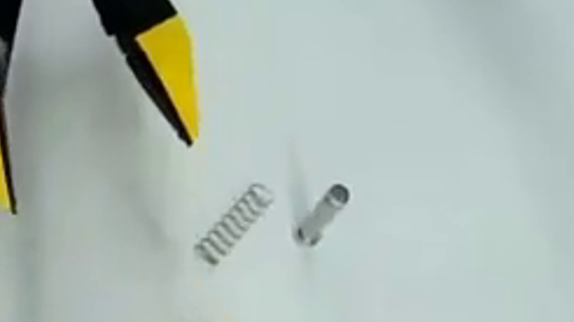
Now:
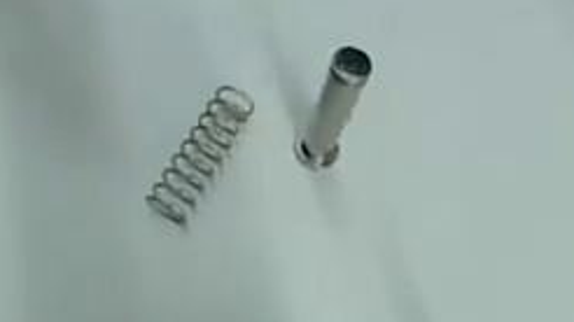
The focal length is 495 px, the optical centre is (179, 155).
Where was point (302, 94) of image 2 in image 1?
[304, 196]
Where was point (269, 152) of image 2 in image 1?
[276, 229]
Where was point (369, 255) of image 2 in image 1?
[329, 308]
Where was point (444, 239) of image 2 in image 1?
[380, 307]
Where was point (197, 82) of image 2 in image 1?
[238, 176]
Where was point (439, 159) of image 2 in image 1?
[388, 255]
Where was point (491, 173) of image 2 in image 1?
[423, 270]
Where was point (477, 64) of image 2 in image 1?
[432, 193]
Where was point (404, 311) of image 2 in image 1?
out of view
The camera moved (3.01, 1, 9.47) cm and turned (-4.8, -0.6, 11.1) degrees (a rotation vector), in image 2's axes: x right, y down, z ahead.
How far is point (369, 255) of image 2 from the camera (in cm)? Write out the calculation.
Same point in image 1: (329, 308)
Lens distortion: too large to triangulate
Depth by eye ≈ 16.3 cm
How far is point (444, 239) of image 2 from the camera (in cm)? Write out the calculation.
Same point in image 1: (380, 307)
Lens distortion: too large to triangulate
Depth by eye ≈ 16.3 cm
